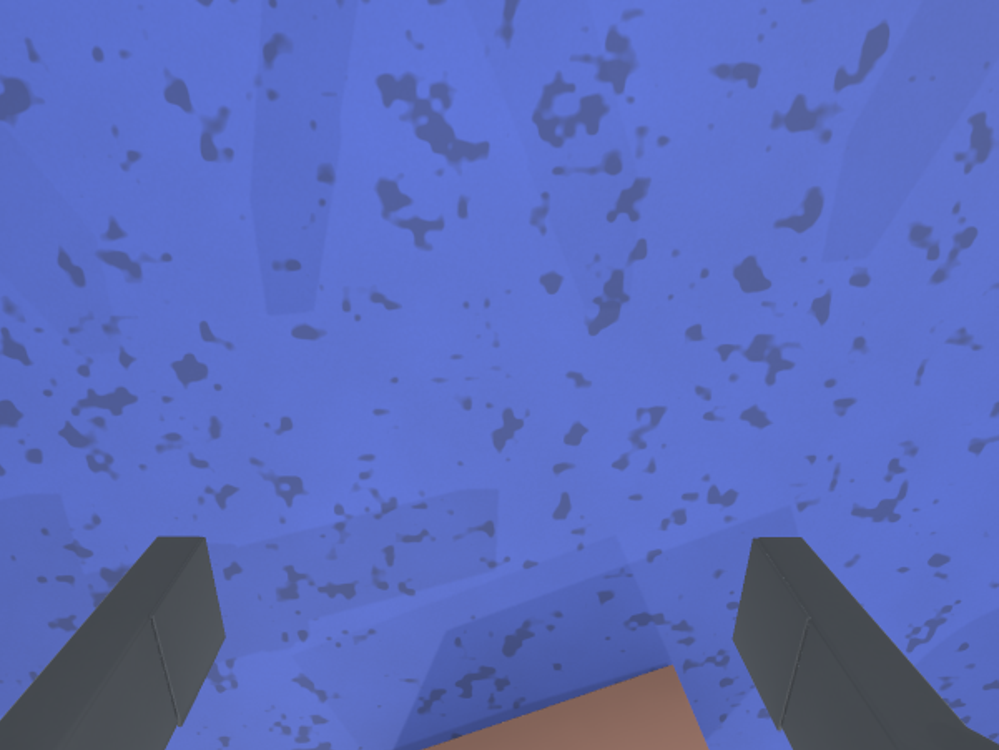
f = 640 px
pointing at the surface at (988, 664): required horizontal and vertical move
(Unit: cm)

15.3 centimetres to the right and 6.7 centimetres down

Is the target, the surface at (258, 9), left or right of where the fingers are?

left

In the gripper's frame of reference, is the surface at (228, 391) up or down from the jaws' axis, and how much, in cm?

2.5 centimetres up

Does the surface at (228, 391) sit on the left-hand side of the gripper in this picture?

yep

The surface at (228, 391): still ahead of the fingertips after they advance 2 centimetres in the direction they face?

yep

